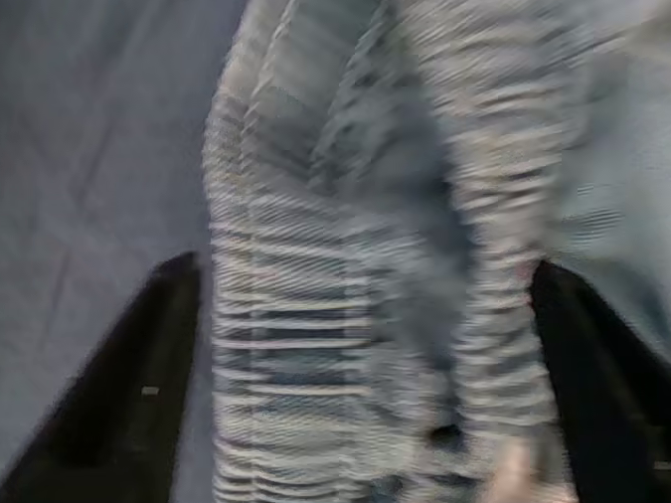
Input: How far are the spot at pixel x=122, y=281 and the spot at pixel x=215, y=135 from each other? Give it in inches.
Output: About 2.3 in.
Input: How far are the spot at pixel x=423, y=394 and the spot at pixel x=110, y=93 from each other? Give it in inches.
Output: About 5.0 in.
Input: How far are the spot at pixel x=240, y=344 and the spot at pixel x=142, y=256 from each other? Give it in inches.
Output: About 1.9 in.
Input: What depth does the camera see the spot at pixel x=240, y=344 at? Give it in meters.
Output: Close to 0.174 m.
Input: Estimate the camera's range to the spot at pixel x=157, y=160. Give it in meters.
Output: It's about 0.195 m away.
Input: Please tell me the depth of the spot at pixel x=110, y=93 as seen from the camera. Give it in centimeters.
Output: 19.1 cm.
